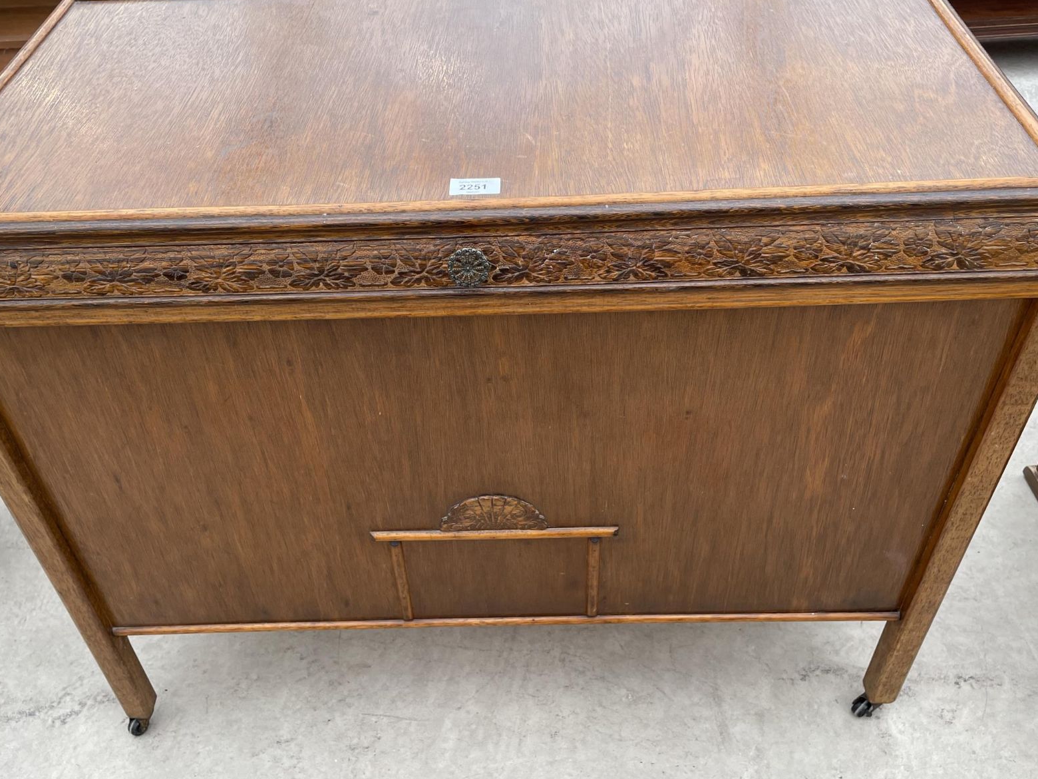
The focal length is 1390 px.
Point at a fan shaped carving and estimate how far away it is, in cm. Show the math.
Position in the image: (492, 515)
Edges: (440, 520), (541, 513)
Size in the image = √((541 − 440)² + (520 − 513)²) = 101 px
Actual size ≈ 9.0 cm
Depth = focal length × actual size / size in the image = 1390 × 9.0 / 101 = 123.9 cm
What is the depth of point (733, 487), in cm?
121.2
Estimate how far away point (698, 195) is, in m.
1.056
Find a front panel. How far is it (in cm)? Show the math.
Position in the image: (502, 415)
Edges: (26, 461), (962, 445)
Size in the image = √((962 − 26)² + (461 − 445)²) = 936 px
Actual size ≈ 79.7 cm
Depth = focal length × actual size / size in the image = 1390 × 79.7 / 936 = 118.4 cm
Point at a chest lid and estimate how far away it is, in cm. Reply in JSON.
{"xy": [492, 142], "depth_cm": 113.4}
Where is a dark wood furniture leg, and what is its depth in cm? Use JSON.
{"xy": [971, 495], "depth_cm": 119.3}
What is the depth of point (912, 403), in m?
1.140
